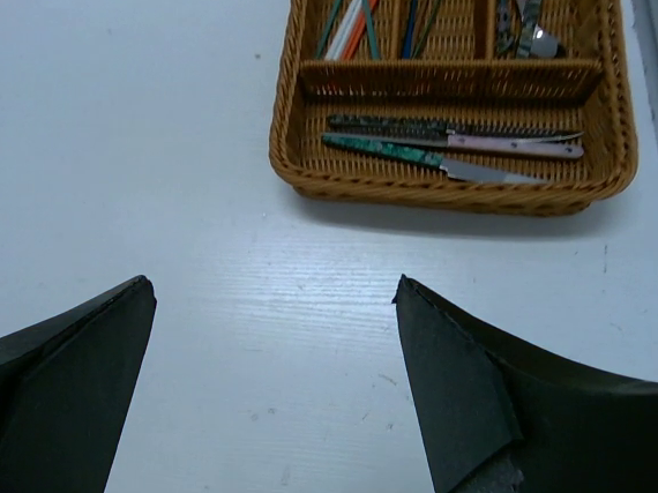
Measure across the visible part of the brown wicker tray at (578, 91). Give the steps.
True span ≈ 29.3 cm
Edges: (278, 84), (627, 84)
Span in pixels = 627 - 278 = 349 px
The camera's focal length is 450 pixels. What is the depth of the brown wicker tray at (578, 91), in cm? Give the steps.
Distance from the camera = focal length * true span / span in pixels = 450 * 29.3 / 349 = 37.8 cm
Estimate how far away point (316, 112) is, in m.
0.466
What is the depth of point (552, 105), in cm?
42.5
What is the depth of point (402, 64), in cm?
40.7
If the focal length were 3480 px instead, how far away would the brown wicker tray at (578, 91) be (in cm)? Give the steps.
Distance from the camera = focal length * true span / span in pixels = 3480 * 29.3 / 349 = 292.2 cm
